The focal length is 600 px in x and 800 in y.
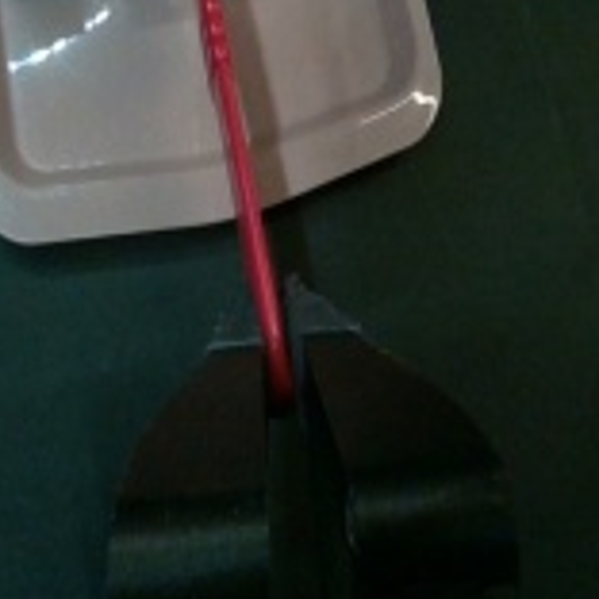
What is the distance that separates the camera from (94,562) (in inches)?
6.50

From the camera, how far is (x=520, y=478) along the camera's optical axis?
0.19m

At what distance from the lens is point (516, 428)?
0.622 ft

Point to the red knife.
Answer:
(213, 36)

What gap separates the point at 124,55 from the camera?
17.9 cm

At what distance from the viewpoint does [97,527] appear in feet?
0.55

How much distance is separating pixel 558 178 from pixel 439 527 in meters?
0.15

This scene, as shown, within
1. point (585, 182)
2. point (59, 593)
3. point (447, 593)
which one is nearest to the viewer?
point (447, 593)

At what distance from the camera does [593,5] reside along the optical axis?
0.21m

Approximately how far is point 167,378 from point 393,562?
10.9 centimetres

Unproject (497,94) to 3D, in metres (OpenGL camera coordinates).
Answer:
(0.066, 0.052, -0.201)

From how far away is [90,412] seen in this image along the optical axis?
0.553ft

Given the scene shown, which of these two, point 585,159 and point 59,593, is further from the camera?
point 585,159

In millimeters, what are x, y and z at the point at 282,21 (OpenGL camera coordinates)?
(-6, 67, -189)

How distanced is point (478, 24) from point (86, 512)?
0.17 m

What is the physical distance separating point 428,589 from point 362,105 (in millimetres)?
135

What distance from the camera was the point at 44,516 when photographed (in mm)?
164

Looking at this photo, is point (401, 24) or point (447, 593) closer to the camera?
point (447, 593)
